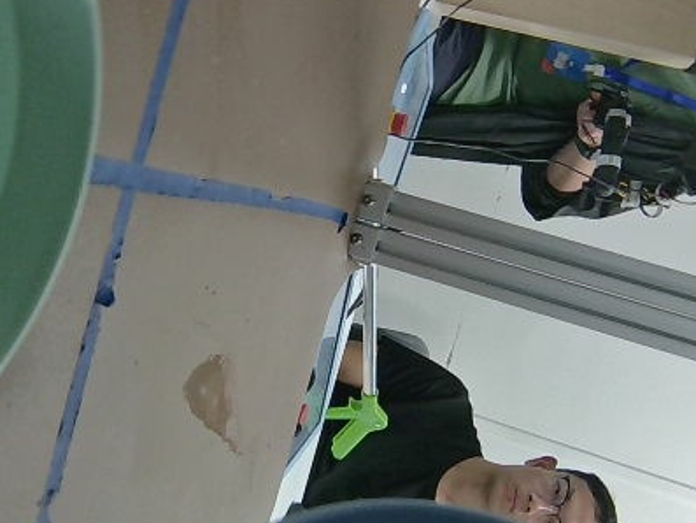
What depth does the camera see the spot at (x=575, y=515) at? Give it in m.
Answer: 1.568 meters
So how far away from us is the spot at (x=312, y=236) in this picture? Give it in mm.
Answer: 566 millimeters
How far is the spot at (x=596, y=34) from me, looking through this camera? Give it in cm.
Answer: 123.9 centimeters
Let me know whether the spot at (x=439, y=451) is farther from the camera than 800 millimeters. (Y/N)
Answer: Y
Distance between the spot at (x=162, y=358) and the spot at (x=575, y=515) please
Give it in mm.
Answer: 1382 millimeters
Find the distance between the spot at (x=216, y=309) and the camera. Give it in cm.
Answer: 42.0 centimeters
